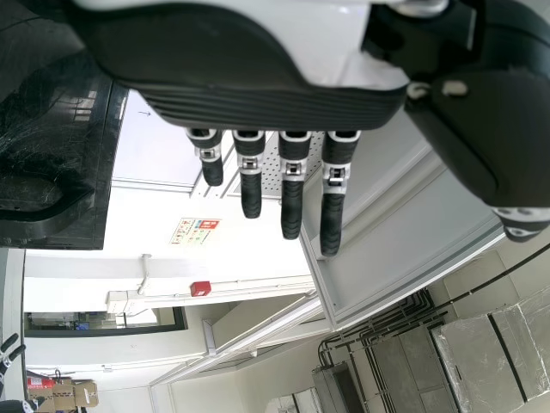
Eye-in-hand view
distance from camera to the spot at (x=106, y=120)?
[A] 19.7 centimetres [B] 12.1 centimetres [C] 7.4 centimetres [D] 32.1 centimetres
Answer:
A
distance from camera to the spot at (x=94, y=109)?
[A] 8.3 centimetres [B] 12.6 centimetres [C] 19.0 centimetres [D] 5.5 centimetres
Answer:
C
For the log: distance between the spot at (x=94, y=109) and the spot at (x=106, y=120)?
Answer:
1.1 centimetres
